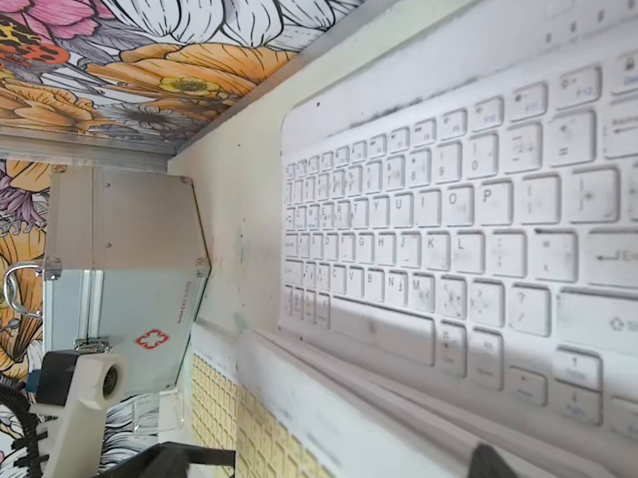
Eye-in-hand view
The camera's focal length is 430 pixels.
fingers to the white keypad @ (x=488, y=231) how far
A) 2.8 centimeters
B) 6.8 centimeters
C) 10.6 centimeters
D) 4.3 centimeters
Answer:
C
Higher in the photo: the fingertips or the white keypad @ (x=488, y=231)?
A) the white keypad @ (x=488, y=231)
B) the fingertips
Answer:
A
